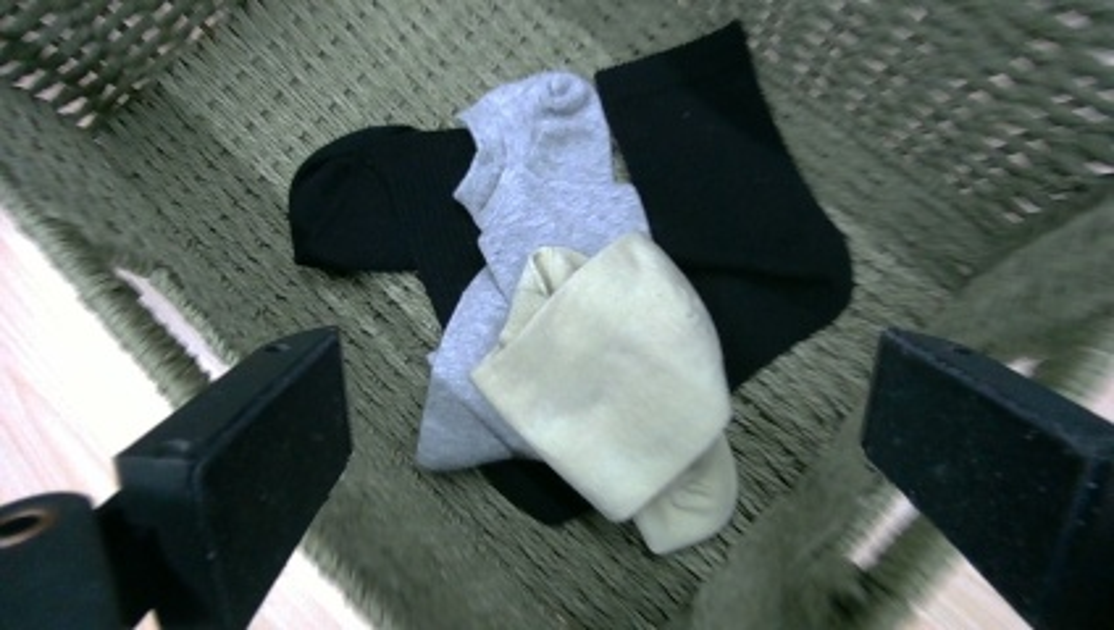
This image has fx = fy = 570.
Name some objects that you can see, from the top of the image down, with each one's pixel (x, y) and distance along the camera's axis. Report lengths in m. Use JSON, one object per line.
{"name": "gray sock", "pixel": [539, 174], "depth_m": 0.255}
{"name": "black sock", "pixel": [721, 190], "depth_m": 0.256}
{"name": "black sock", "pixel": [369, 198], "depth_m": 0.269}
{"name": "cream sock", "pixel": [608, 366], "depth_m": 0.218}

